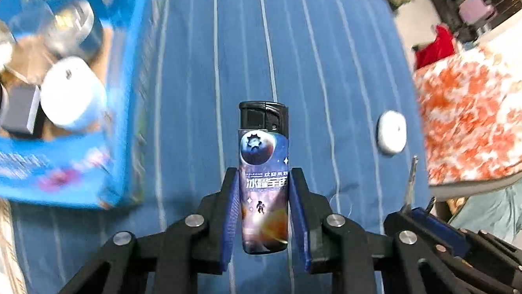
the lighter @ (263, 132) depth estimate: 11.3 cm
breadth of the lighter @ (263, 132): 2.3 cm
